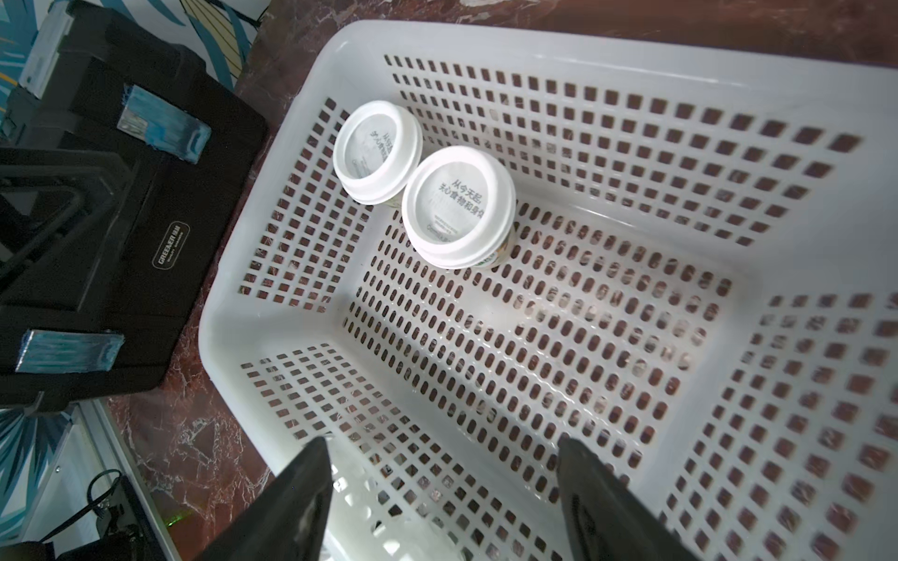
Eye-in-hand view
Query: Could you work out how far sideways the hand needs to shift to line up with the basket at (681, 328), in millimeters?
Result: 148mm right
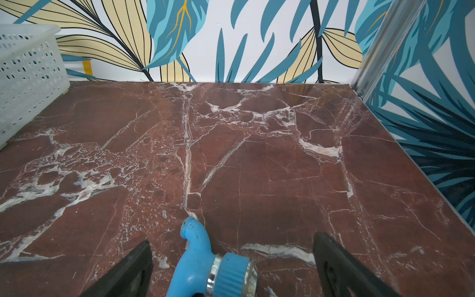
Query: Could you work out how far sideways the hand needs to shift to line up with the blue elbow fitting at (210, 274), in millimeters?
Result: 19mm left
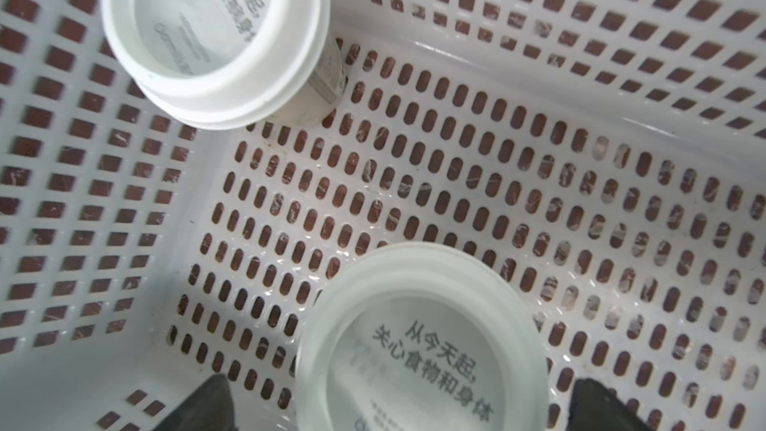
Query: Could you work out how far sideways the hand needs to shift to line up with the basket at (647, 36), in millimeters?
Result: 84mm right
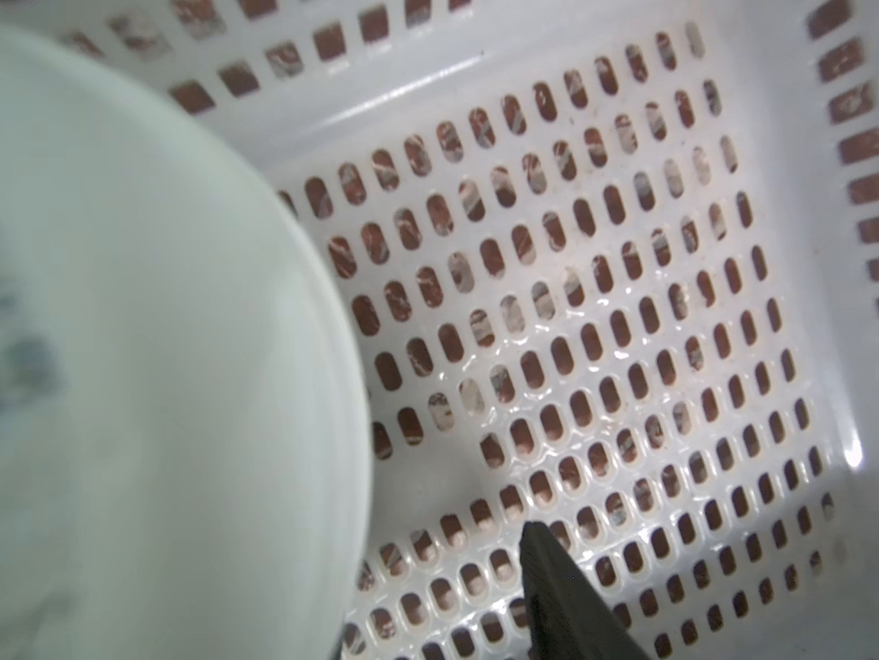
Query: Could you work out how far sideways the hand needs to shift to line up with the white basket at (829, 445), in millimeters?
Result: 125mm right
